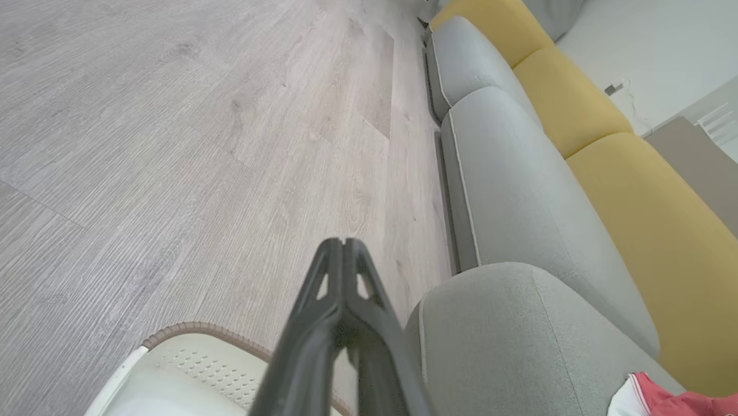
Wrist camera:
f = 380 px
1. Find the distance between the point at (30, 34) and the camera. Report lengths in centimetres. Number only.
58.4
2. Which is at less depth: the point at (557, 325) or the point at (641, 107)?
point at (557, 325)
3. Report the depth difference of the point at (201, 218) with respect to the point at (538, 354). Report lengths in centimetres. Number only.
9.6
